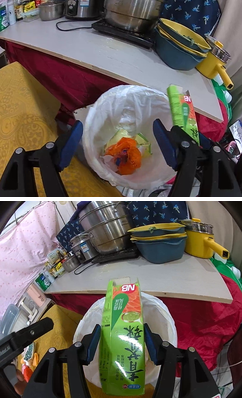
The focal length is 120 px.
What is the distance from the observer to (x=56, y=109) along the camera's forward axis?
2.108 feet

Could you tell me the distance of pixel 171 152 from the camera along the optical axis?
0.07 meters

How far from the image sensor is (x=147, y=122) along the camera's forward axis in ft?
1.26

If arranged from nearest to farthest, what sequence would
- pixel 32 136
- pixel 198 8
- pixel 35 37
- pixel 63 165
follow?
pixel 63 165, pixel 32 136, pixel 35 37, pixel 198 8

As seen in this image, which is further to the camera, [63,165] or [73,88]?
[73,88]

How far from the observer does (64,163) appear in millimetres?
68

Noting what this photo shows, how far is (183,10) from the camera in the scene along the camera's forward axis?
1.609 ft

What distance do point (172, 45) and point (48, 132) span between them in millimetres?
429

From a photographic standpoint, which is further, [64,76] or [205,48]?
[64,76]

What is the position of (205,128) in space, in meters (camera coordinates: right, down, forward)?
(0.452, 0.172, 0.500)

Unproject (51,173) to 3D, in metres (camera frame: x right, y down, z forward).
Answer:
(-0.039, 0.044, 0.049)

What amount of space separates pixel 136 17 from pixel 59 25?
15.75 inches

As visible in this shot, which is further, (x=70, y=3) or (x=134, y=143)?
(x=70, y=3)

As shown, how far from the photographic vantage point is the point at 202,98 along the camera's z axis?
1.128 ft

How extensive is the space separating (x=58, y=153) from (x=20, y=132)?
0.723ft

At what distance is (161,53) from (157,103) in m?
0.21

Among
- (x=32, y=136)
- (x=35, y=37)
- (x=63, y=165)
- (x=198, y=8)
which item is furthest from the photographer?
(x=198, y=8)

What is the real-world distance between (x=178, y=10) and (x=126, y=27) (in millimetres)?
441

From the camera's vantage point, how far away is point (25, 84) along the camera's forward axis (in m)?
0.27

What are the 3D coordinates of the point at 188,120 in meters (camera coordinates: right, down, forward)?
(0.117, 0.039, 0.177)

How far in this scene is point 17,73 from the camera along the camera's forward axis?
275 mm

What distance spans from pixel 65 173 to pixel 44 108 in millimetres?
188

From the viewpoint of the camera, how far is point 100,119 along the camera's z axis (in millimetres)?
283
